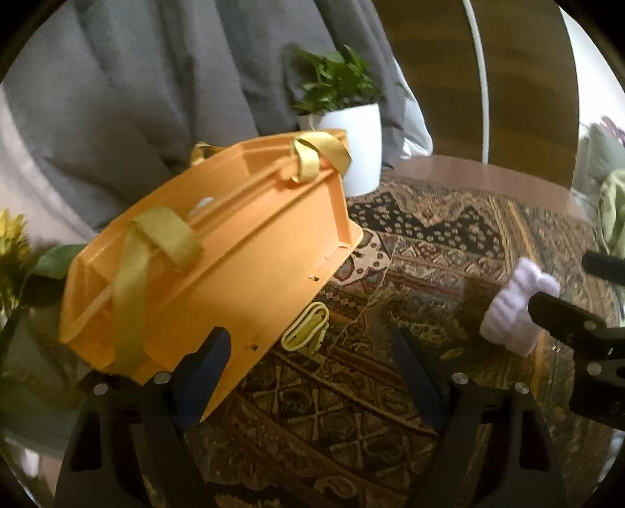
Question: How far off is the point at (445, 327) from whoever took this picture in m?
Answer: 0.188 m, roughly.

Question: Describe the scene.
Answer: An orange bin with yellow ribbon-like straps is tilted up beside a dark gripper, above a patterned rug. A folded pale yellow cord and a bunched-up lavender item lie on the rug. Behind them are a leafy plant in a white pot and grey draped fabric.

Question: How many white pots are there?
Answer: There is one white pot.

